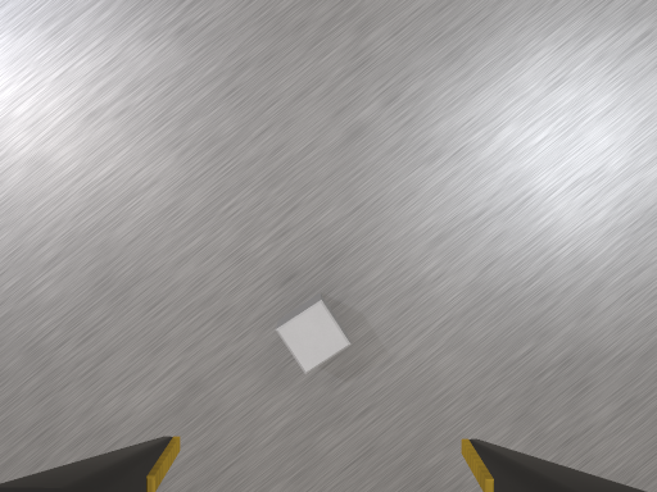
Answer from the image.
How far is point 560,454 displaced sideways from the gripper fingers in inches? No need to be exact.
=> I'd say 6 inches right.
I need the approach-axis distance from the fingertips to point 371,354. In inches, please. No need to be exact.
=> Roughly 7 inches ahead of the tips.
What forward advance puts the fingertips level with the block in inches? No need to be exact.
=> That'd be 6 inches.
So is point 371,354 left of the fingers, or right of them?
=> Going by the photo, right.
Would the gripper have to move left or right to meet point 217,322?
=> Left, as far as I can tell.
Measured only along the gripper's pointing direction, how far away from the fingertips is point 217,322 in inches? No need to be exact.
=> Roughly 7 inches ahead of the tips.
